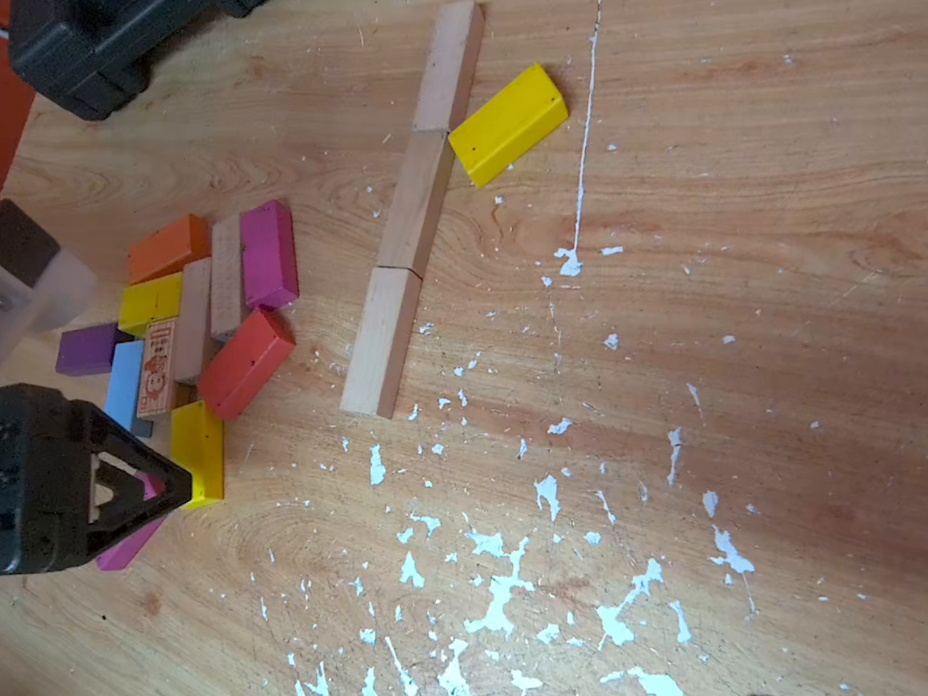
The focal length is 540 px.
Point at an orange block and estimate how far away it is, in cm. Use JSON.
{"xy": [181, 241], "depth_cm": 36.4}
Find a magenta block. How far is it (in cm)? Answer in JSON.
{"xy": [272, 288], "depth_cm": 32.6}
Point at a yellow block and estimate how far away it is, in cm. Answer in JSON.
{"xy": [521, 115], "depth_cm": 27.9}
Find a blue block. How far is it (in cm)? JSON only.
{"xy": [128, 351], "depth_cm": 36.5}
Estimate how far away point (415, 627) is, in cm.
26.3
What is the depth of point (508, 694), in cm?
24.0
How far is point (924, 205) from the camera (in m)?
0.216
